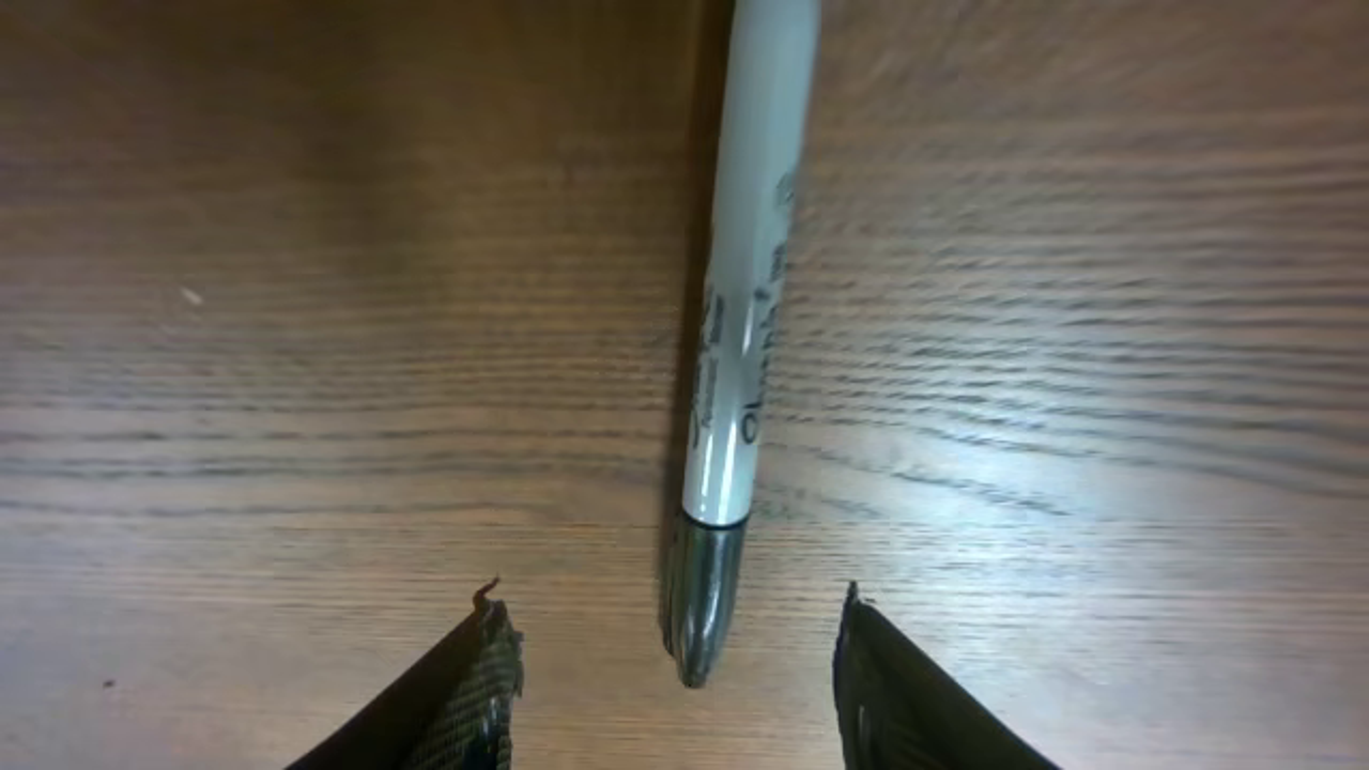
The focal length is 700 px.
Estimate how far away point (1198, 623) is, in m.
0.14
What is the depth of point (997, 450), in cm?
12.5
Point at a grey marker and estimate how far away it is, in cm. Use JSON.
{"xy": [773, 54], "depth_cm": 9.1}
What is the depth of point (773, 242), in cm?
10.2
